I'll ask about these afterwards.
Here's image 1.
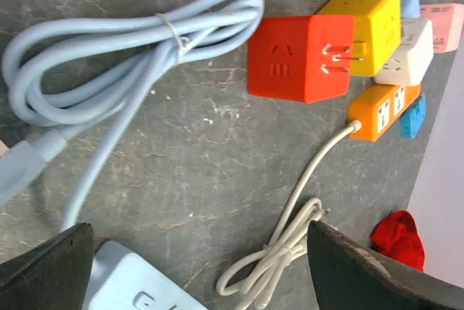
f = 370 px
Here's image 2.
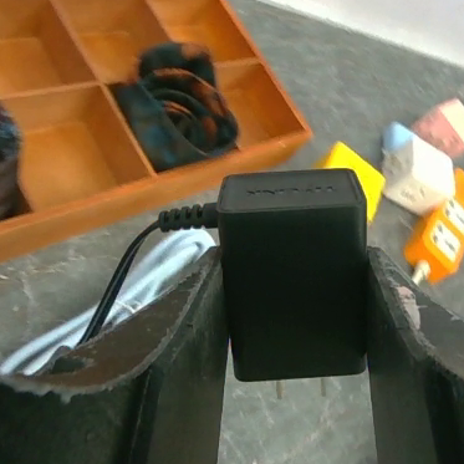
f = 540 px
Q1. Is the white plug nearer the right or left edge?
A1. Right

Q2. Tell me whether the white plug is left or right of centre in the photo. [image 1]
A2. Right

